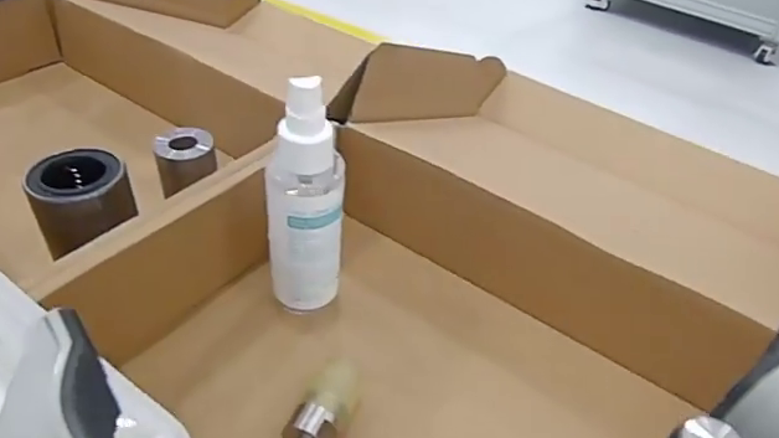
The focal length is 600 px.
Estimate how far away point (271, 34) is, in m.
0.657
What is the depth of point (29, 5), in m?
0.498
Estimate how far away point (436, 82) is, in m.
0.468
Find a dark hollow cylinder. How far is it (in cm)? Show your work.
Pixel: (81, 199)
Endpoints: (35, 215), (128, 175)
Size in pixels = √((128 − 35)² + (215 − 175)²) = 101 px
Physical size ≈ 5.0 cm
Depth = focal length × physical size ÷ size in pixels = 600 × 5.0 ÷ 101 = 29.7 cm
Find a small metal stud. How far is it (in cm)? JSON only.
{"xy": [316, 421], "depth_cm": 27.8}
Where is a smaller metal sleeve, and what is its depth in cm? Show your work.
Pixel: (185, 159)
Endpoints: (156, 167), (215, 153)
Size in pixels = √((215 − 156)² + (167 − 153)²) = 61 px
Physical size ≈ 3.6 cm
Depth = focal length × physical size ÷ size in pixels = 600 × 3.6 ÷ 61 = 35.4 cm
